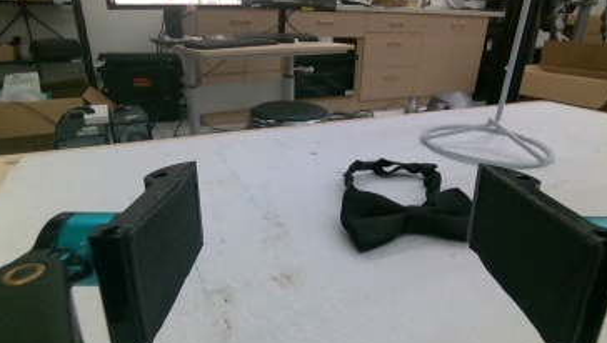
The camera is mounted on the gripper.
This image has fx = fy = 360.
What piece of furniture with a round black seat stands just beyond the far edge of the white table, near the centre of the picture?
Stool

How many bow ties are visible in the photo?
One

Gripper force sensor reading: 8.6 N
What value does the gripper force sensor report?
8.6 N

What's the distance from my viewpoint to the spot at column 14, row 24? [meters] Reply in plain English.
2.50 m, roughly.

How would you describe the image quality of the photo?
The image is somewhat grainy and soft, with muted indoor lighting.

